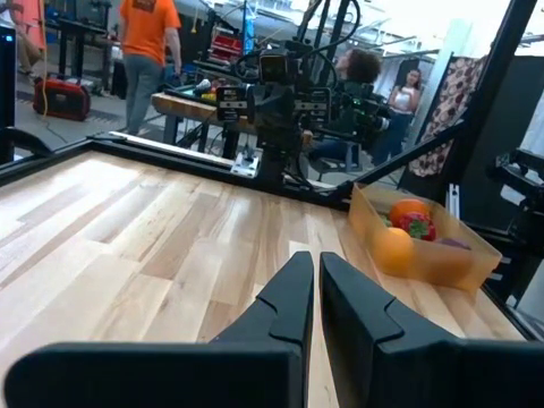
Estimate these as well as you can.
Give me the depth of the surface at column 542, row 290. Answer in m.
roughly 2.556 m
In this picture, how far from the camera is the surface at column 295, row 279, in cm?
roughly 8.5 cm
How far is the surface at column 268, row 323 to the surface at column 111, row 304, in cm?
roughly 33.4 cm
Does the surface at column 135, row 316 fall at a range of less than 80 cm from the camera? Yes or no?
yes
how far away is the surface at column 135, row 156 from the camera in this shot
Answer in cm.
roughly 75.4 cm
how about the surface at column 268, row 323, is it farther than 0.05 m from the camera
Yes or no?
yes
